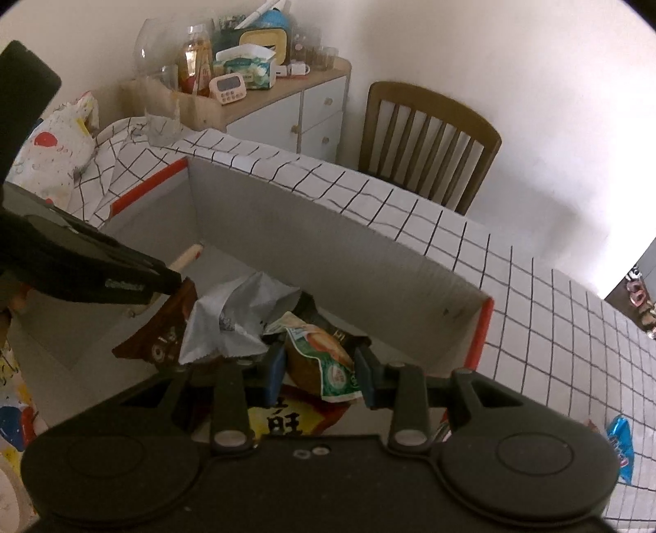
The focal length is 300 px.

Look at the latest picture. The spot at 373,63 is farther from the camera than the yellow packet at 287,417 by 23.9 inches.
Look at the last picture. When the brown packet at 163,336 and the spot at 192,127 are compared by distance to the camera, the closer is the brown packet at 163,336.
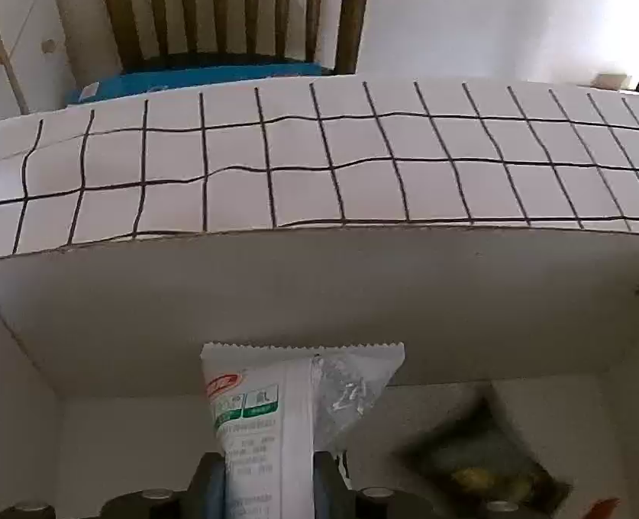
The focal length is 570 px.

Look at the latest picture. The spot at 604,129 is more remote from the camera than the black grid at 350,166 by 2.0 inches.
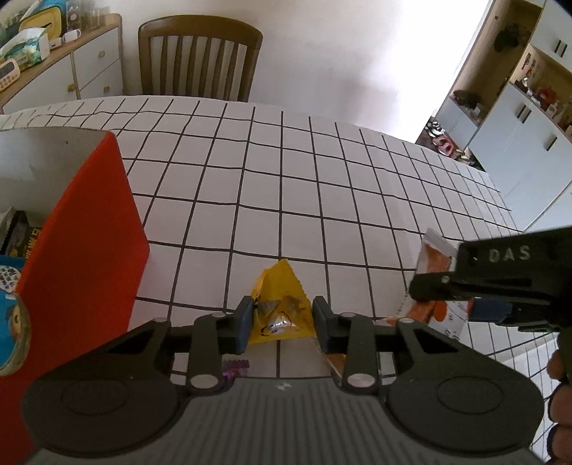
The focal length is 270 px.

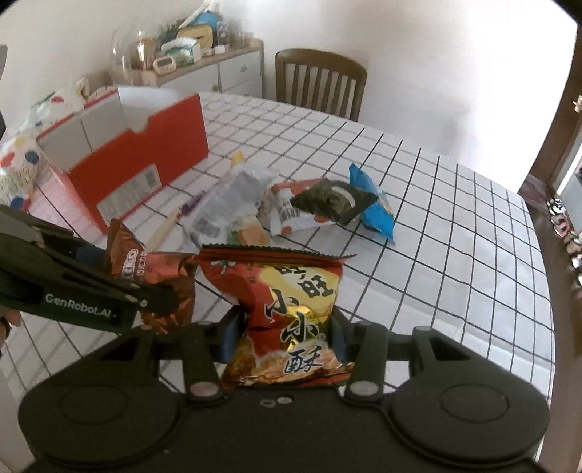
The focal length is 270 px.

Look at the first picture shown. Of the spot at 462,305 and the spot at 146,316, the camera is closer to the spot at 462,305.
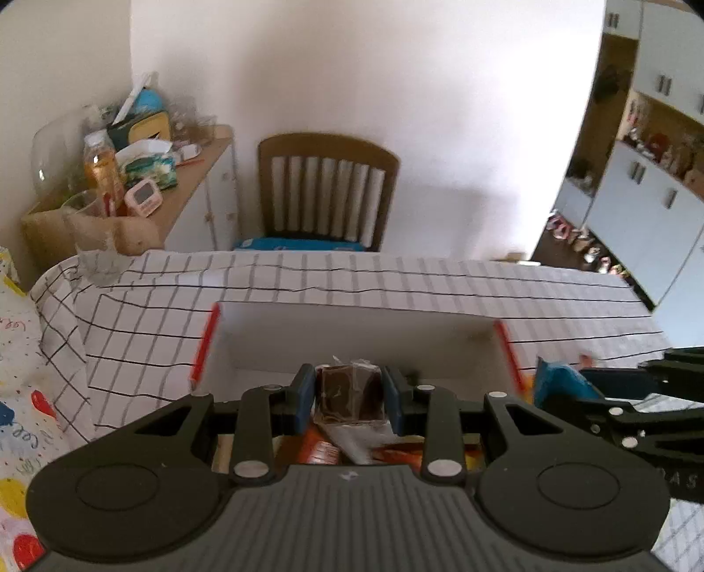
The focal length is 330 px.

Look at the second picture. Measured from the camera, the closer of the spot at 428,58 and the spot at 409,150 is the spot at 409,150.
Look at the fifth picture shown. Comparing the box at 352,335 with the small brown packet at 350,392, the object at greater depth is the box.
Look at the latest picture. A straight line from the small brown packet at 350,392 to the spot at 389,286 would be 13.6 inches long.
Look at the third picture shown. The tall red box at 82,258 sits 3.5 inches from the camera.
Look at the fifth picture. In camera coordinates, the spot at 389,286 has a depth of 18.3 inches.
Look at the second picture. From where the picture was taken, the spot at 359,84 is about 15.0 inches away.
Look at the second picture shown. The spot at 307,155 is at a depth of 13.2 inches.
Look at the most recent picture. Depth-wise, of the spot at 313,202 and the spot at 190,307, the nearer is the spot at 190,307.
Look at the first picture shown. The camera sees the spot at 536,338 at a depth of 10.6 inches.
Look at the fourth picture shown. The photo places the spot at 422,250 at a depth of 10.9 inches.
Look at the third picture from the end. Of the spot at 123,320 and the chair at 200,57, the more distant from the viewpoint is the chair at 200,57.
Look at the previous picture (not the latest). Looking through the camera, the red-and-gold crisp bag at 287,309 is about 4.3 inches away.
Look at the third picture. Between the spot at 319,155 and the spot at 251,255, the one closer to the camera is the spot at 251,255.
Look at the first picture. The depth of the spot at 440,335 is 8.2 inches.
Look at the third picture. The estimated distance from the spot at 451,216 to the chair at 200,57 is 33.6 inches.
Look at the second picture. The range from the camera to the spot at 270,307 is 7.6 inches.
